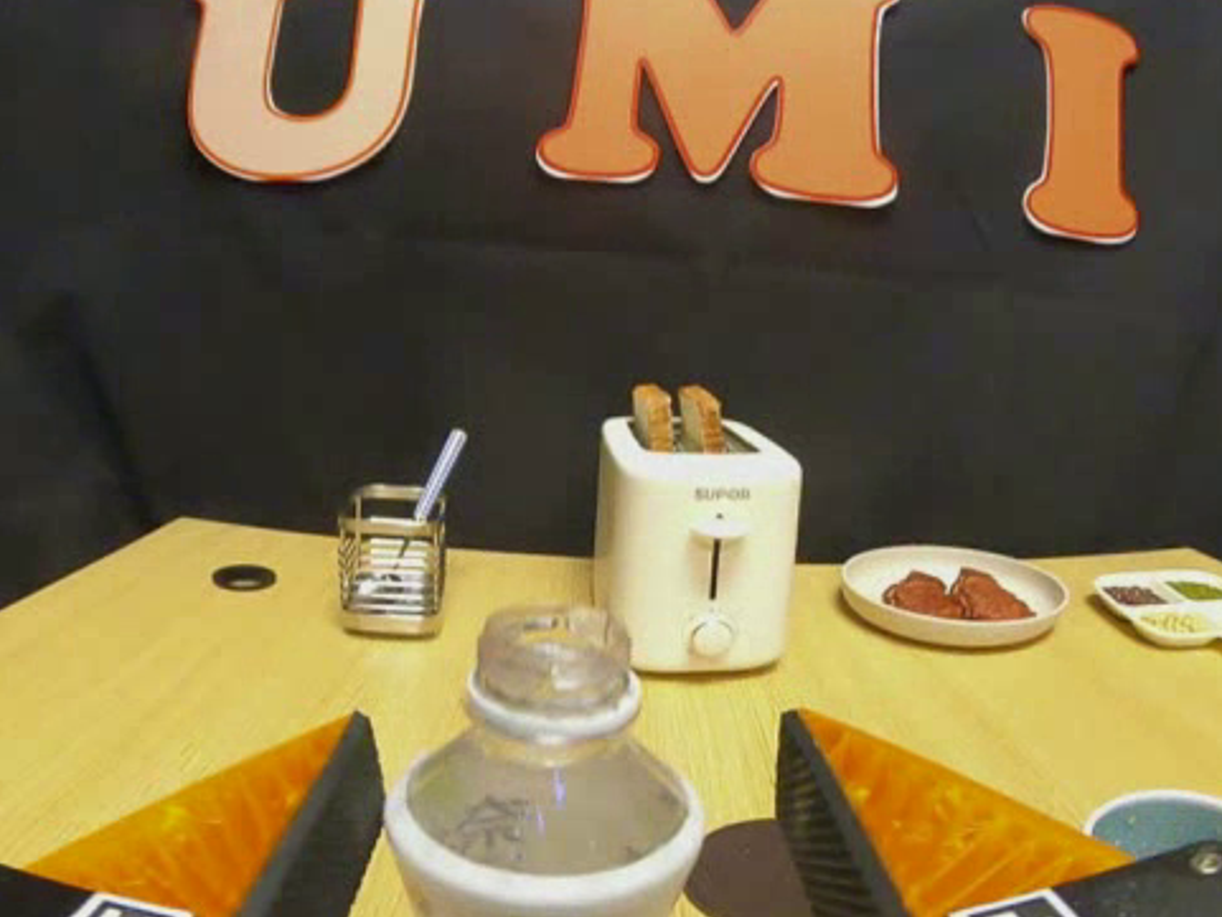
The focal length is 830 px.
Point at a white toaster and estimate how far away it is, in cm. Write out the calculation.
Location: (697, 509)
Edge pixels: (594, 539), (795, 550)
Size in pixels = sqrt((795 - 594)**2 + (550 - 539)**2) = 201 px
True size ~ 12.4 cm
Distance = focal length * true size / size in pixels = 830 * 12.4 / 201 = 51.2 cm
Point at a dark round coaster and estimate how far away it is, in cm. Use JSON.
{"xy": [740, 877], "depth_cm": 28.2}
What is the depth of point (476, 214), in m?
0.74
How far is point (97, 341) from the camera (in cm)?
76.8
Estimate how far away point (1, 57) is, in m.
0.73
